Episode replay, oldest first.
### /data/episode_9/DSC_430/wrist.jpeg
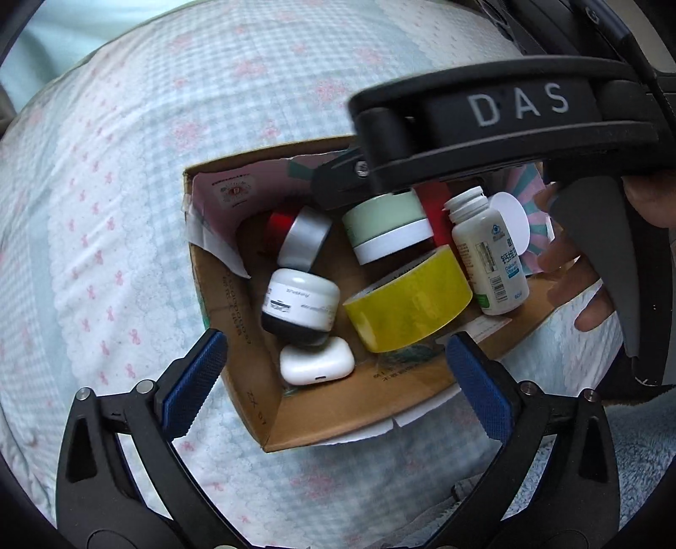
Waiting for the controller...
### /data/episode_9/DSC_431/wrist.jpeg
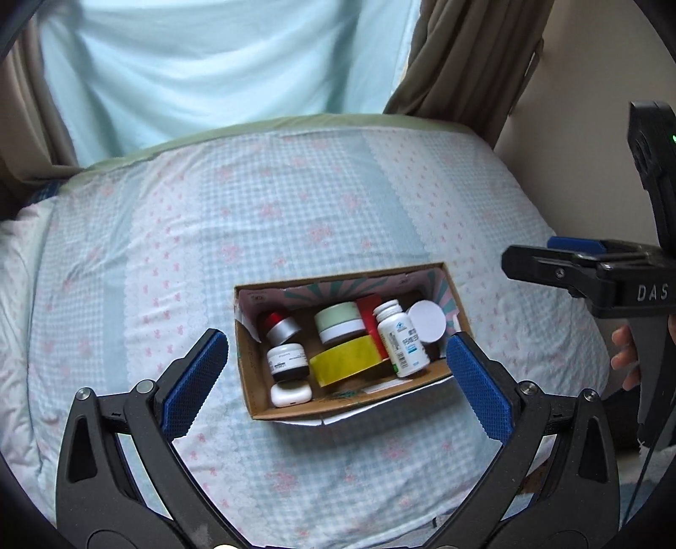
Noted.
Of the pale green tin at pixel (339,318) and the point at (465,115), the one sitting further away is the point at (465,115).
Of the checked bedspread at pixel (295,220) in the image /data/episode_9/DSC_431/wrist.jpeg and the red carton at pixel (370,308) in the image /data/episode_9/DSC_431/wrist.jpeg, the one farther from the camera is the checked bedspread.
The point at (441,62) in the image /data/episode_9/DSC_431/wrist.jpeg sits 603 mm from the camera.
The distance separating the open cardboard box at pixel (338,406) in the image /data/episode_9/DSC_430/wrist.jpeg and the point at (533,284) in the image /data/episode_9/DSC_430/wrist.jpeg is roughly 237 mm.
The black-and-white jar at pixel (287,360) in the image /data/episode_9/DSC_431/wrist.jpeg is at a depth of 326 mm.
